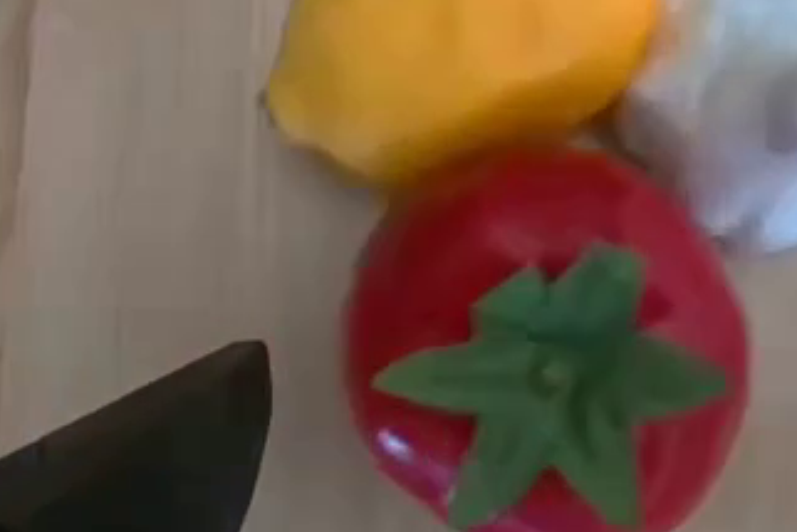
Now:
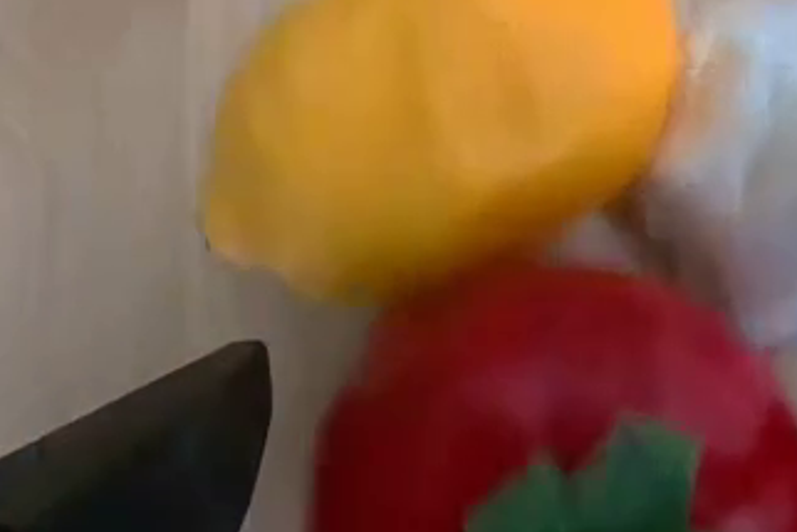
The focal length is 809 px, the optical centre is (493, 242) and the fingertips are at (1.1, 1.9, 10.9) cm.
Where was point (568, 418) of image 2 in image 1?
[552, 247]
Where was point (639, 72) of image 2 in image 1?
[627, 8]
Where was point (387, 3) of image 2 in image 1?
out of view
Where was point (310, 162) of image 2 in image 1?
[362, 57]
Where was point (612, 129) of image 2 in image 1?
[601, 53]
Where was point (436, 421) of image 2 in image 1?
[452, 246]
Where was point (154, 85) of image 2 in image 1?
[224, 4]
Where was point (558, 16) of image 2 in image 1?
out of view
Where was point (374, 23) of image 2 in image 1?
out of view
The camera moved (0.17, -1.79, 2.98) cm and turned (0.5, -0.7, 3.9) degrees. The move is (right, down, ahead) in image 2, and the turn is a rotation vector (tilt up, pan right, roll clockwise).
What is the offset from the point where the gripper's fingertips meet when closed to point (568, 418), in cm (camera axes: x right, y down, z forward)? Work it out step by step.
In image 1: (552, 247)
Lens distortion: small
Without the rotation = (552, 247) rotated by (-0.5, 0.7, -3.9) degrees = (562, 250)
Shift in y = 250 - 418 = -168 px
Pixels from centre = 250 - 242 = 8 px
Depth = (focal length * move down - pixels from centre * move ahead) / shift = (809 * (-1.79) - 8 * 2.98) / (-168) = (-1448.11 - 23.84) / (-168) = -1471.95 / (-168) = 8.8 cm
Right of the camera = (x - centre x) * depth / focal length = (568 - 493) * 8.8 / 809 = 0.8 cm
Down from the camera = (y - centre y) * depth / focal length = (418 - 242) * 8.8 / 809 = 1.9 cm
From the fingertips = (right, down, depth) - fingertips = (0.8, 1.9, 8.8) - (1.1, 1.9, 10.9) = (-0.3, 0.0, -2.1) cm
Between the fingers? yes
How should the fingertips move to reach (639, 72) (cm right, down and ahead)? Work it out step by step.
In image 1: (627, 8)
Lens distortion: small
Without the rotation = (627, 8) rotated by (-0.5, 0.7, -3.9) degrees = (621, 6)
Shift in y = 6 - 72 = -66 px
Pixels from centre = 6 - 242 = -236 px
Depth = (focal length * move down - pixels from centre * move ahead) / shift = (809 * (-1.79) - (-236) * 2.98) / (-66) = (-1448.11 - (-703.28)) / (-66) = -744.83 / (-66) = 11.3 cm
Right of the camera = (x - centre x) * depth / focal length = (639 - 493) * 11.3 / 809 = 2.0 cm
Down from the camera = (y - centre y) * depth / focal length = (72 - 242) * 11.3 / 809 = -2.4 cm
From the fingertips = (right, down, depth) - fingertips = (2.0, -2.4, 11.3) - (1.1, 1.9, 10.9) = (0.9, -4.3, 0.4) cm
Between the fingers? no
